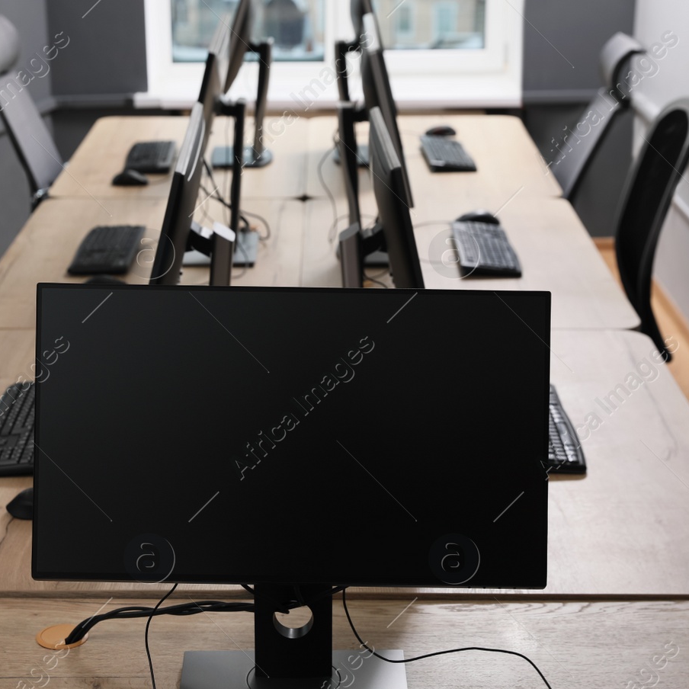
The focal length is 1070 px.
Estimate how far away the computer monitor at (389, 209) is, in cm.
191.9
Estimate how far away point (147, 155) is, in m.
3.80
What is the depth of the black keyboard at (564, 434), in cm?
179.9
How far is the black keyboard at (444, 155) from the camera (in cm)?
381.6
